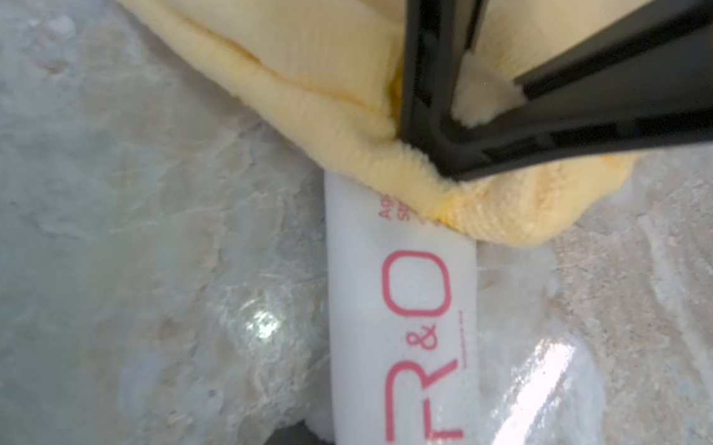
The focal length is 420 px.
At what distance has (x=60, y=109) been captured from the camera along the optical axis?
0.391 feet

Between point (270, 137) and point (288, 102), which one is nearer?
point (288, 102)

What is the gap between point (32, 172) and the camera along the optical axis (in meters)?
0.114

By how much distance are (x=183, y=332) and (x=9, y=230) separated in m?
0.046

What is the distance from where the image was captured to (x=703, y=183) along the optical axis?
129 mm

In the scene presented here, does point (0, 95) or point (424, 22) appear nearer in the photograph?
point (424, 22)

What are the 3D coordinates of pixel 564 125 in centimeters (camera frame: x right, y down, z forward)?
(3.4, -1.5, 6.5)

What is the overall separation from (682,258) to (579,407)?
0.058 m

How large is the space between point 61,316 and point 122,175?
34mm

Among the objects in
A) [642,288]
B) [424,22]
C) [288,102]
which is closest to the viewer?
[424,22]

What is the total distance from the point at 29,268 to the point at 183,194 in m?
0.036

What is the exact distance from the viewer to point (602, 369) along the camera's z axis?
0.110 meters

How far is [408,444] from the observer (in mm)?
74

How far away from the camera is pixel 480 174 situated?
0.278 feet

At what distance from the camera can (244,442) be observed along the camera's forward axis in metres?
0.100

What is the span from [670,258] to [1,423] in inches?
6.92

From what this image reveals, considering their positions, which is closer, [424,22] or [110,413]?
[424,22]

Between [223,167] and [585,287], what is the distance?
106mm

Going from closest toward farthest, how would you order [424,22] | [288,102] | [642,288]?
[424,22], [288,102], [642,288]

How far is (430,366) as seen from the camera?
0.257 feet

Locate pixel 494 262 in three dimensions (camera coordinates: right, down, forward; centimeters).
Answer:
(4.0, 1.1, 11.6)

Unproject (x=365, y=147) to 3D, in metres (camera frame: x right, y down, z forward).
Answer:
(0.003, -0.015, 0.089)

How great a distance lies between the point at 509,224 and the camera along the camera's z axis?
0.088 m
